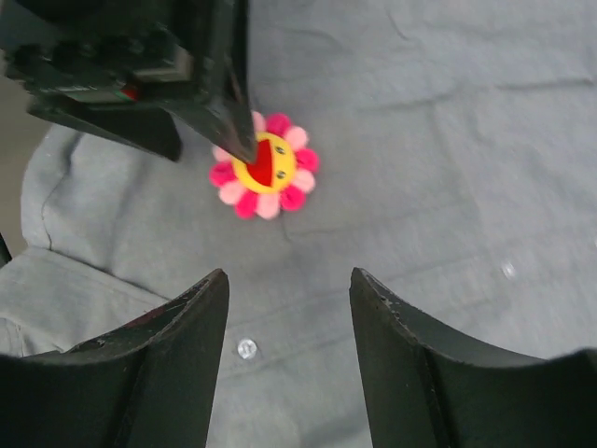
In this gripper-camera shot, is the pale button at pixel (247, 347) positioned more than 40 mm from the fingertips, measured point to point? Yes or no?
Yes.
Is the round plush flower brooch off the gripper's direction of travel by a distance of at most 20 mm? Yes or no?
No.
